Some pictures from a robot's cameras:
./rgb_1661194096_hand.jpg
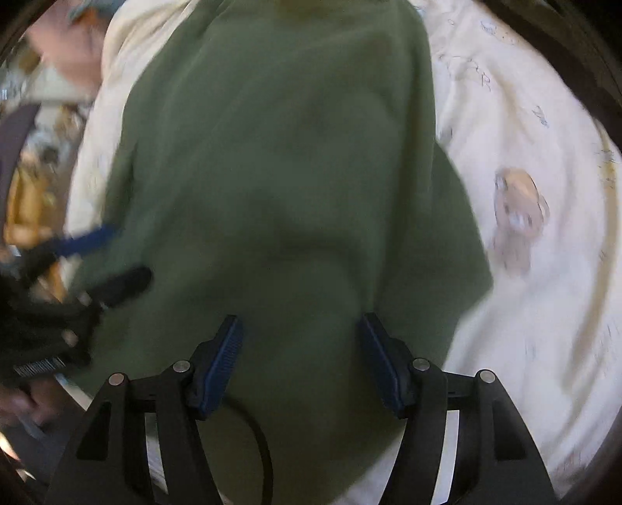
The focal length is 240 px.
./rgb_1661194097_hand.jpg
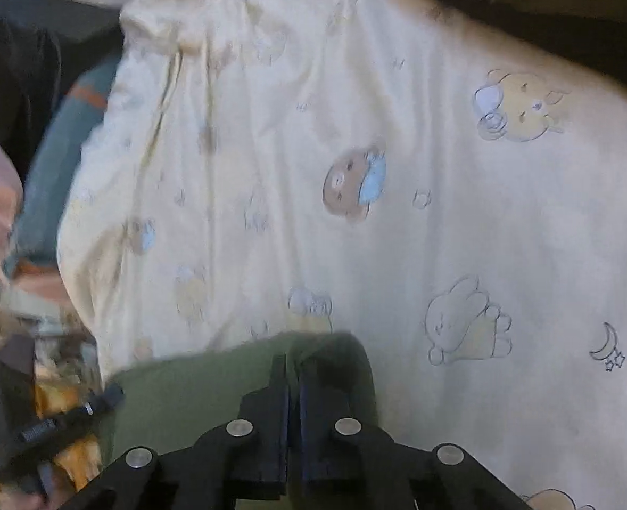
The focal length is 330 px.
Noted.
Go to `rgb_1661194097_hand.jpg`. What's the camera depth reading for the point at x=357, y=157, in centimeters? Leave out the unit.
20.4

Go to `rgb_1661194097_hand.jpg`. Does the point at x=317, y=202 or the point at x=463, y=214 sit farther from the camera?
point at x=317, y=202

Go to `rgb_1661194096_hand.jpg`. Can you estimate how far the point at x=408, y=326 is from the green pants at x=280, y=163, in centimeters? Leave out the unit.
9.6

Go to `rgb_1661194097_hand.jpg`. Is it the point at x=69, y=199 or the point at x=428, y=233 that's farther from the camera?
point at x=69, y=199

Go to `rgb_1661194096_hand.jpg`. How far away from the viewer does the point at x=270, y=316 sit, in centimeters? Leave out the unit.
10.6

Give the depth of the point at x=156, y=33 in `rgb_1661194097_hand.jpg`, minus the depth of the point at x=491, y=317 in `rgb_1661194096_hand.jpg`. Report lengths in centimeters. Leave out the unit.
45.0

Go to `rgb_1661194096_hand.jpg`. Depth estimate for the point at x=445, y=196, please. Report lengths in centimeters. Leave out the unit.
9.7

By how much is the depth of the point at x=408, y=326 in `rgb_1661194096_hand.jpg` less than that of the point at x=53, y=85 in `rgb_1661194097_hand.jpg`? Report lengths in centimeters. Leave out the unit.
44.4

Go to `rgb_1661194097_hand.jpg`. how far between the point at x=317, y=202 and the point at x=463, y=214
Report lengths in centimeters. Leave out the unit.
9.9

